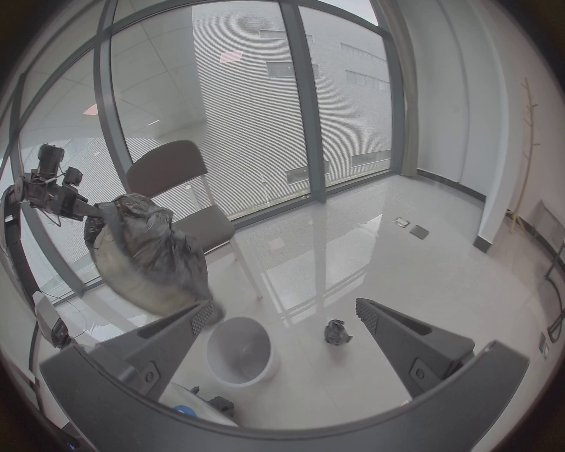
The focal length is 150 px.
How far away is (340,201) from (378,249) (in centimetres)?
71.0

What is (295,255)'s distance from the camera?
967mm

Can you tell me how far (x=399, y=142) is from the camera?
1613mm

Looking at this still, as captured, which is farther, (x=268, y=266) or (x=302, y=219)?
(x=302, y=219)

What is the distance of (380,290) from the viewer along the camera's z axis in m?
0.65

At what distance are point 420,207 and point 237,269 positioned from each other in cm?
167.5

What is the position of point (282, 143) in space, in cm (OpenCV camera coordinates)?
(0.2, -70.9, 121.2)

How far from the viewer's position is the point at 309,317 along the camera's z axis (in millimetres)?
629

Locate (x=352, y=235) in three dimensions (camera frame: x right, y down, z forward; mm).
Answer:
(506, 64, 1027)

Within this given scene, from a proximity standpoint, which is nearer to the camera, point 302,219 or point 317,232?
point 317,232

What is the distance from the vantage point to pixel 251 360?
493 mm

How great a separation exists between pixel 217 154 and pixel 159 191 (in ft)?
1.97

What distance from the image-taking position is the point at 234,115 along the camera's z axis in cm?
96.1

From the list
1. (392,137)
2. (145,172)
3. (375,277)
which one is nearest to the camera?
(145,172)

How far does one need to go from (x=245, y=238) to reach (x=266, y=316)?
2.218ft

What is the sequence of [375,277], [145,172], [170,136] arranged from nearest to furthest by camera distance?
[145,172] < [375,277] < [170,136]

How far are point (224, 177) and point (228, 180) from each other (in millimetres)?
47

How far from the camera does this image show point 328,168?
148.6 centimetres

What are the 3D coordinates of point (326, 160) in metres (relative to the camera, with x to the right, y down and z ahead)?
(0.447, -0.662, 1.430)

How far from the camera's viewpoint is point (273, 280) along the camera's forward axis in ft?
2.75

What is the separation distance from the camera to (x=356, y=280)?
0.74 metres

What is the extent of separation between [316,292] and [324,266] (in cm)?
17.8

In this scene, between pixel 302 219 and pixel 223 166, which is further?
pixel 302 219
